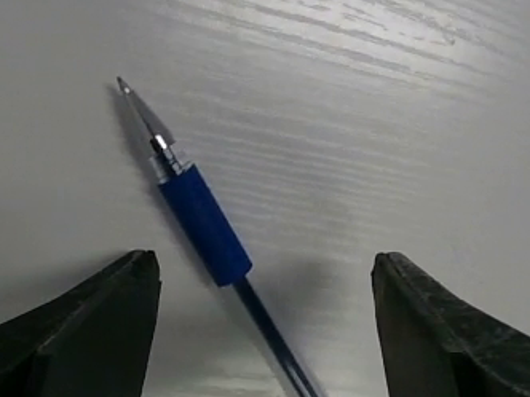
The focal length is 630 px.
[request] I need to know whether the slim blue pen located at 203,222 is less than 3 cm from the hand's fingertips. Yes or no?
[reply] yes
